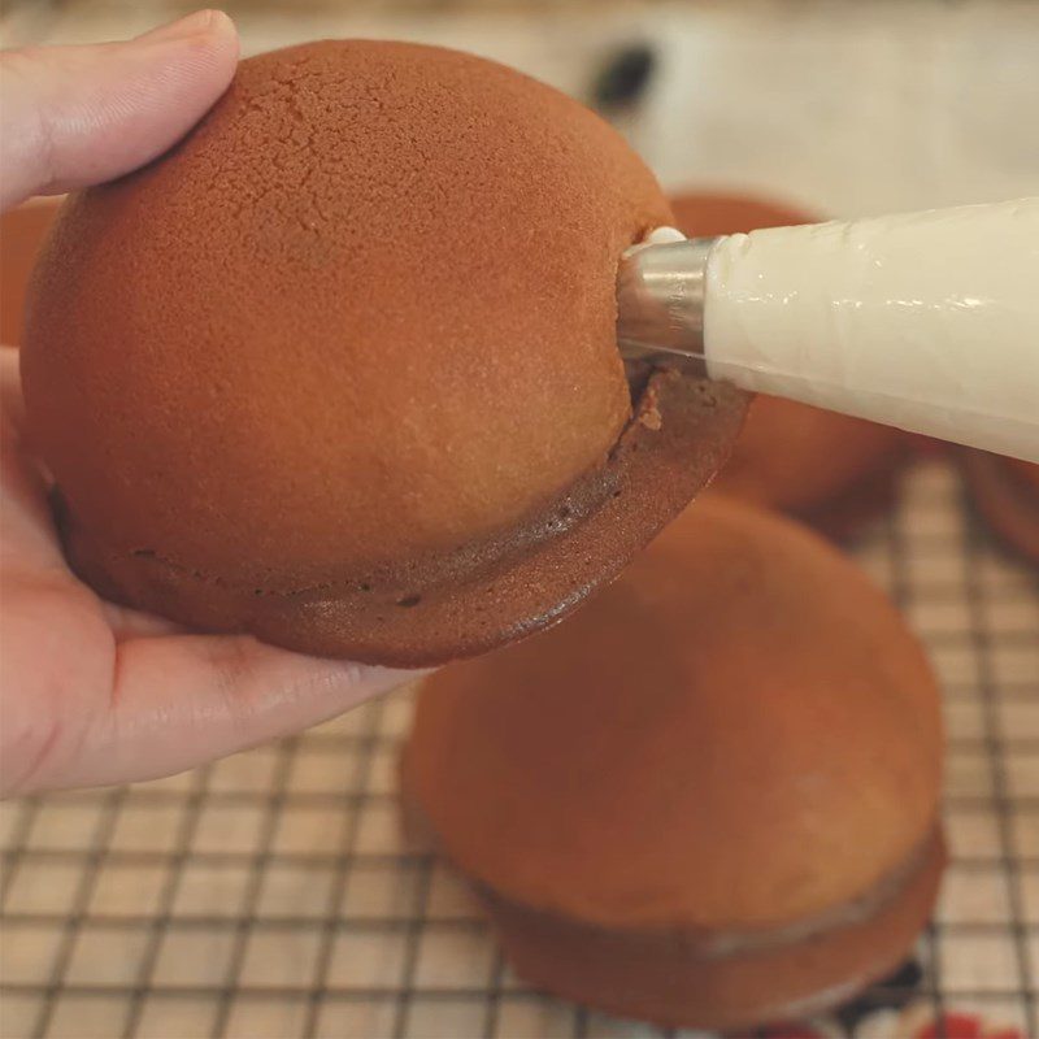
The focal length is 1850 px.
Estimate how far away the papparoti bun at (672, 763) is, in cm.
33.7
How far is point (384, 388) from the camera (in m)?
0.255
